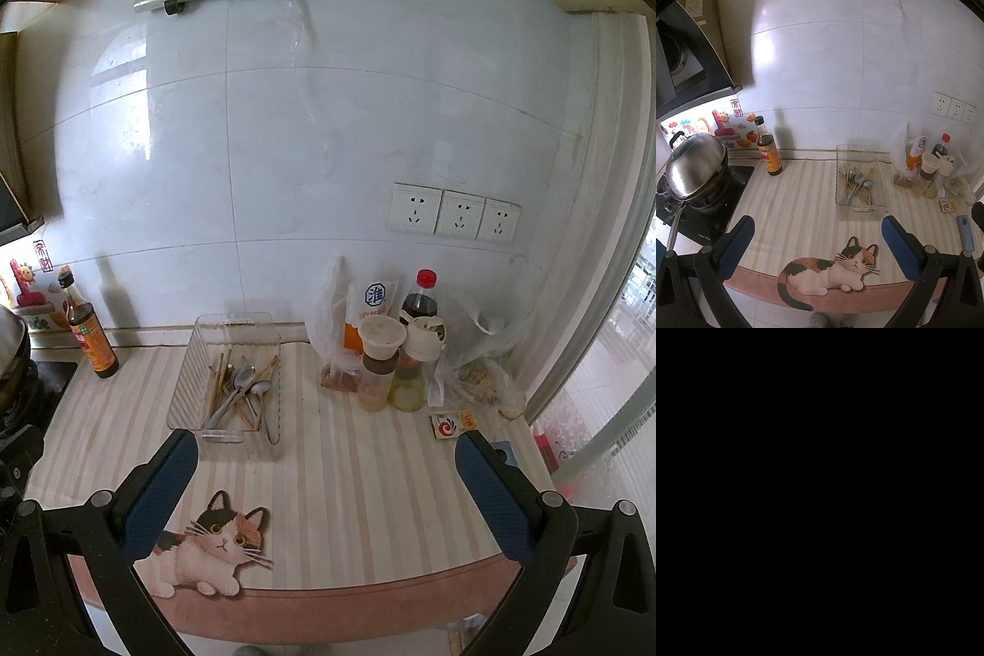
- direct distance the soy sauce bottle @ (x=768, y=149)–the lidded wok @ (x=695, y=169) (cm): 27.3
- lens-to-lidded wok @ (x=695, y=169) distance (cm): 38.5
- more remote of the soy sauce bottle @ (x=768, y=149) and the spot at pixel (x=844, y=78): soy sauce bottle @ (x=768, y=149)
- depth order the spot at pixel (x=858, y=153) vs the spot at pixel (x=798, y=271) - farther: spot at pixel (x=858, y=153)
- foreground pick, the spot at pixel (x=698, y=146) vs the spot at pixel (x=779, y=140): spot at pixel (x=698, y=146)
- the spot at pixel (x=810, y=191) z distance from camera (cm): 55.2
